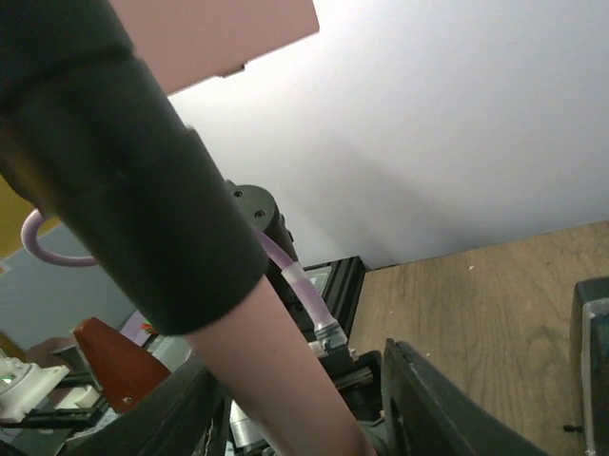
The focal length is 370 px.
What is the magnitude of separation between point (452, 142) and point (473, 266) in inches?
8.56

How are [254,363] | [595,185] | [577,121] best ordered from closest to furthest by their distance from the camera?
[254,363] < [577,121] < [595,185]

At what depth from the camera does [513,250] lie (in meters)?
0.62

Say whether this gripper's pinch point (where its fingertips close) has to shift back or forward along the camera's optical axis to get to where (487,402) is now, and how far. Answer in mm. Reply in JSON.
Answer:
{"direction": "forward", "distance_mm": 331}

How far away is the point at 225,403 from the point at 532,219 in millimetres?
735

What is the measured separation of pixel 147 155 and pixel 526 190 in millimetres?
729

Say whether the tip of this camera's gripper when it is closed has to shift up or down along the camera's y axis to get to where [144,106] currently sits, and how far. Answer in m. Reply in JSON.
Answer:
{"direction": "up", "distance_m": 0.054}

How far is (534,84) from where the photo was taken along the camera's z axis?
1.851 ft

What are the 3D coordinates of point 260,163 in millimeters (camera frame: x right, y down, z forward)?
(-91, -137, 793)

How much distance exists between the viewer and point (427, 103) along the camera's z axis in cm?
62.6

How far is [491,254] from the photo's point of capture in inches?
25.10

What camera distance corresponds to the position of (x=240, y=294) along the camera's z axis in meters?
0.07

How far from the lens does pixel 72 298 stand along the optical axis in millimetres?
1581

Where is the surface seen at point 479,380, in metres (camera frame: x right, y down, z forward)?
(0.218, 0.188, 0.454)

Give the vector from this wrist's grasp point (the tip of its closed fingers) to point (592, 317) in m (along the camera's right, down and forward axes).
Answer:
(0.190, 0.025, 0.148)

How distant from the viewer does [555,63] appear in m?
0.54

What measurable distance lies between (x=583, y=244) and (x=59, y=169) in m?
0.68

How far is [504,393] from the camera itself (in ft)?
1.40

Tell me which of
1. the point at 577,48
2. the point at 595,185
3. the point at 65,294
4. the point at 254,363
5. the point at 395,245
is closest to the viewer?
the point at 254,363

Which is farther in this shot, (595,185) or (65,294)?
(65,294)

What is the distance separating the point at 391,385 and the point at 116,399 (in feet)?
2.63

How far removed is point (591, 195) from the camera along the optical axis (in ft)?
2.04

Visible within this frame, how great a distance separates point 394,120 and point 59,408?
0.98 meters

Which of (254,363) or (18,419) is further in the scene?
(18,419)

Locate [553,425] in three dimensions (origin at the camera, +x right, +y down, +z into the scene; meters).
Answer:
(0.256, 0.202, 0.376)

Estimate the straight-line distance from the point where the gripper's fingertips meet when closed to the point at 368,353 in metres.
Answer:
0.14
